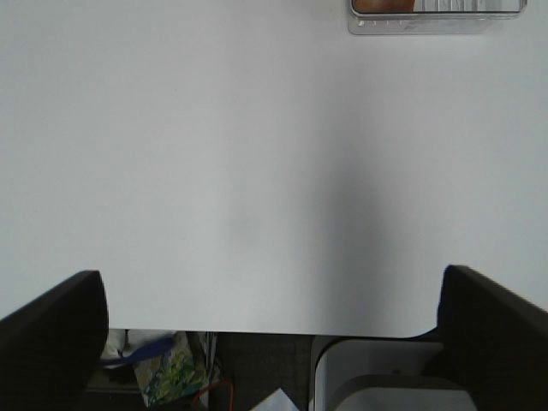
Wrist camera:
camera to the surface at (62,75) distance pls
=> The depth is 14.6 in.
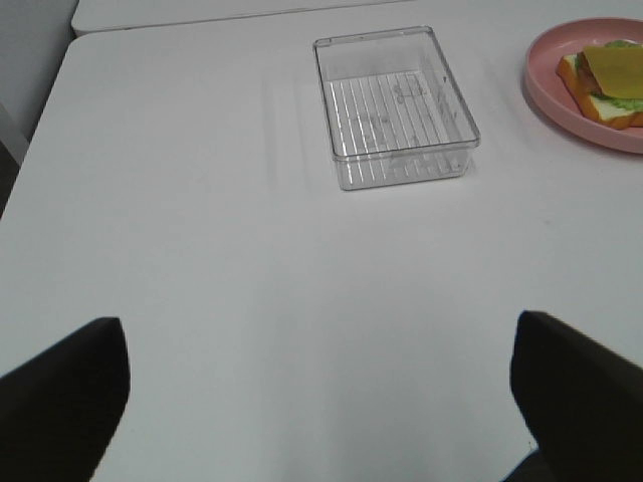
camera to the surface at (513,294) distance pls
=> The depth is 15.4 in.
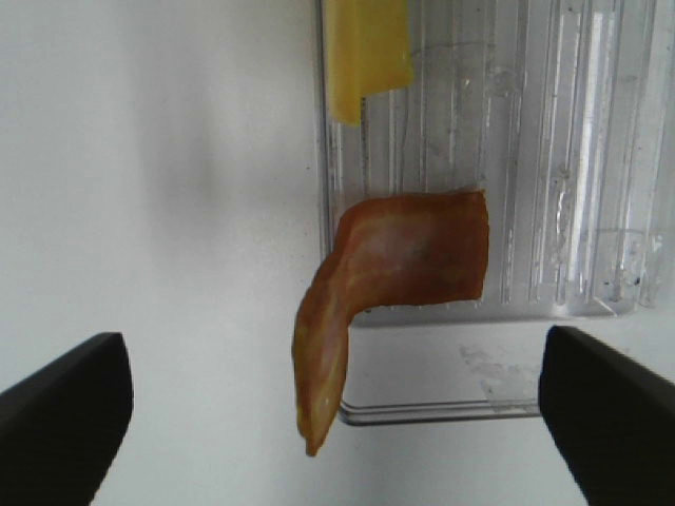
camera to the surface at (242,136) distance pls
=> The depth is 7.3 in.
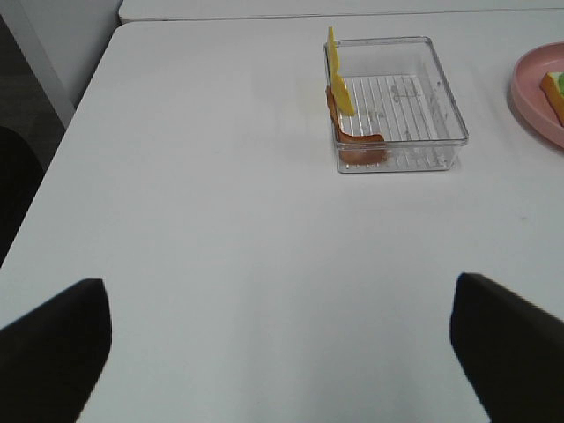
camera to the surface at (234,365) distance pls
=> The depth is 13.5 in.
